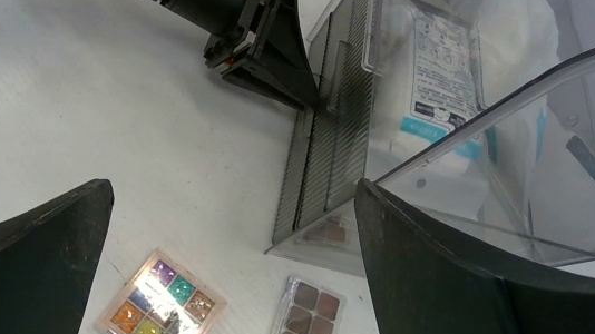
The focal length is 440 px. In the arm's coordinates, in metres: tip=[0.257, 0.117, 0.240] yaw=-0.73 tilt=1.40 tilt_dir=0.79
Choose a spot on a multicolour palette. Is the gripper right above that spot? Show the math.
Multicolour palette: pixel (163, 314)
Spot straight below the gripper: (157, 295)
Error right in the image ≈ 0.006 m
Error up in the image ≈ -0.013 m
Image right, in the arm's axes = (cos(yaw), sin(yaw)) = (cos(-0.73), sin(-0.73)) = (0.745, -0.667)
Image up, in the arm's axes = (-sin(yaw), cos(yaw)) = (0.667, 0.745)
Move = error right × image right + error up × image up = 0.006 × (0.745, -0.667) + (-0.013) × (0.667, 0.745) = (-0.004, -0.014) m
Target = tip + move = (0.257, 0.117) + (-0.004, -0.014) = (0.253, 0.103) m
Length of the move = √((-0.004)² + (-0.014)²) = 0.015 m
Lined up (within 0.02 m)? 0.015 < 0.02, so yes
